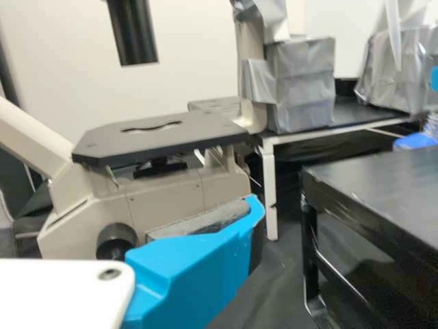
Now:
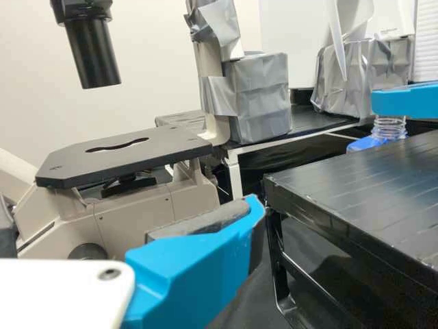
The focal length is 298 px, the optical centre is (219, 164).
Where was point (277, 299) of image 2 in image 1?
[306, 299]
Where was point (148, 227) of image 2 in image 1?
[177, 212]
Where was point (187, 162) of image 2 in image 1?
[219, 148]
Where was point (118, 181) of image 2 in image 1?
[150, 164]
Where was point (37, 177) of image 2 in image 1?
[73, 154]
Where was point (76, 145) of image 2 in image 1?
[112, 124]
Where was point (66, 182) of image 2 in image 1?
[100, 161]
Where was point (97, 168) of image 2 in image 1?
[131, 148]
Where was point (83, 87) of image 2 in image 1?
[121, 64]
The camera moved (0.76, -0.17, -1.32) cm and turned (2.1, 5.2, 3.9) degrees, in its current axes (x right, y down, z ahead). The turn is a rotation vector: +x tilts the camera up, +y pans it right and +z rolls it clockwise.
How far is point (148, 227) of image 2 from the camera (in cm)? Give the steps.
In image 1: (177, 212)
Lens distortion: small
Corrected for the turn = (177, 212) rotated by (-2.1, -5.2, -3.9) degrees = (152, 228)
Parallax in x = 152 − 148 = 4 px, too small to triangulate
Depth by eye ≈ 37.5 cm
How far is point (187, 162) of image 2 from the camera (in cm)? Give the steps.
In image 1: (219, 148)
Lens distortion: small
Corrected for the turn = (219, 148) rotated by (-2.1, -5.2, -3.9) degrees = (191, 160)
Parallax in x = 191 − 187 = 4 px, too small to triangulate
Depth by eye ≈ 40.8 cm
